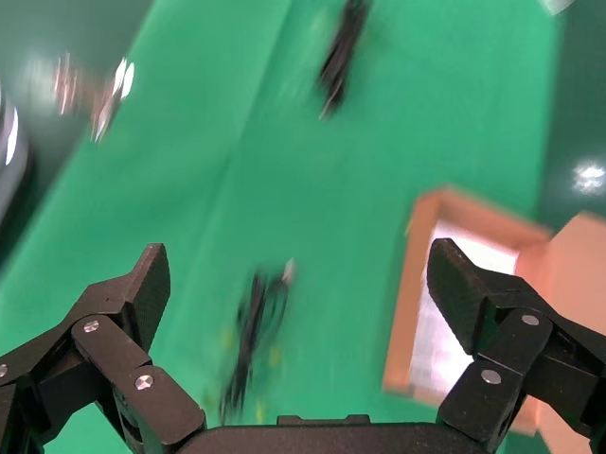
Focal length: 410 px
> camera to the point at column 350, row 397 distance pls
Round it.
0.47 meters.
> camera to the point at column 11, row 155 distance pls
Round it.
0.37 meters.
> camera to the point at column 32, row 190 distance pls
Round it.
0.38 meters.
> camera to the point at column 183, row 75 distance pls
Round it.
0.47 meters.
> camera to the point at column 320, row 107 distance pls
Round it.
0.53 meters.
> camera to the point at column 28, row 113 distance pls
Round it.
0.39 meters.
